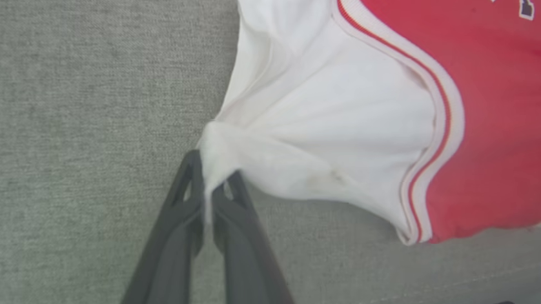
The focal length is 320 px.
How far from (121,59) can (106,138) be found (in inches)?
1.37

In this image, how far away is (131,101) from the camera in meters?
0.124

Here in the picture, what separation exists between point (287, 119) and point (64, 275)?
0.108 m

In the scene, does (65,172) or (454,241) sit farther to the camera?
(454,241)

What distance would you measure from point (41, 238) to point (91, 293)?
0.092 feet

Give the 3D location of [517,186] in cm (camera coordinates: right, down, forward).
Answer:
(13.1, 1.8, 18.5)

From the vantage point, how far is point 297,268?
5.63 inches

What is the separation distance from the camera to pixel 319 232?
147mm

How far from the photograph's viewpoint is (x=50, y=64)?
0.380ft

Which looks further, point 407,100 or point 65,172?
point 407,100

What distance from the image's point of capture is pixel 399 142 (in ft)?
0.518

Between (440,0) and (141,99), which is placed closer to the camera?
(141,99)

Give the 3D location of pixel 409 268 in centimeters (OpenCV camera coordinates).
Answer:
(6.6, 5.5, 16.3)

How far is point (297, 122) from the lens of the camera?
0.455 feet

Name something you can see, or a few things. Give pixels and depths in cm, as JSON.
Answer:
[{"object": "white sleeve", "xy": [322, 121], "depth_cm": 14.3}]

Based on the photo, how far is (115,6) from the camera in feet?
0.421

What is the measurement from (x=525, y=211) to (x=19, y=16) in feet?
0.877

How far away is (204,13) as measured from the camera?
14.1cm
